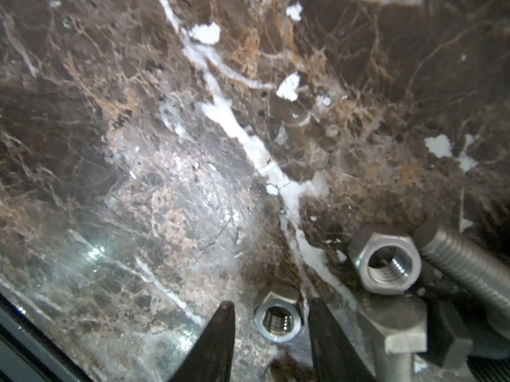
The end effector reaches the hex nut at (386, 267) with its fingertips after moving 5 cm right, 2 cm up and 1 cm forward.
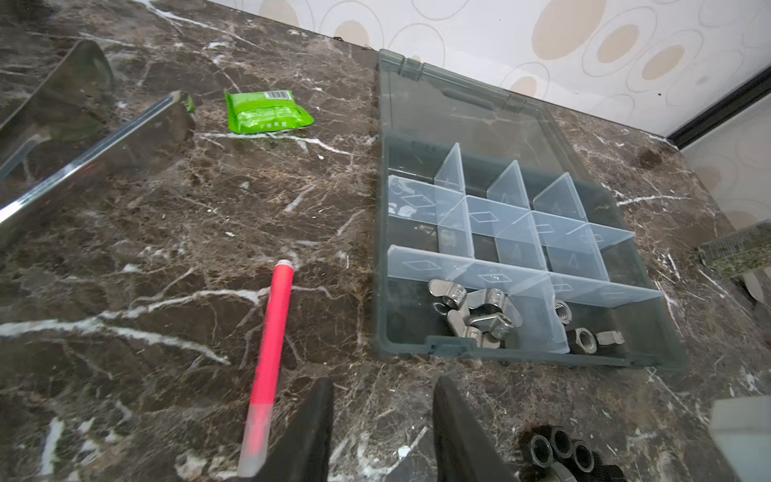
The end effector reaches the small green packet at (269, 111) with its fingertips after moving 11 cm left, 7 cm up and 25 cm forward.
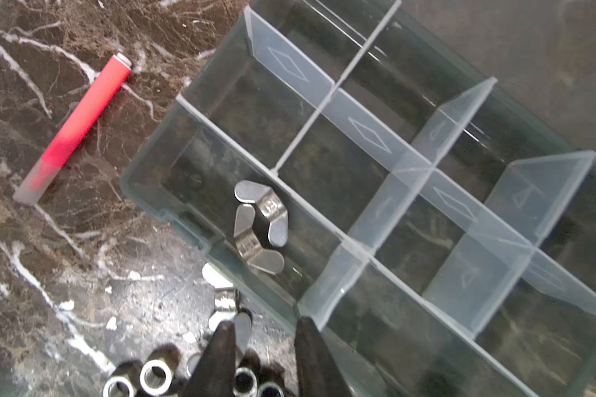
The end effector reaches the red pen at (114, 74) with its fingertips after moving 12 cm left, 6 cm up and 16 cm forward.
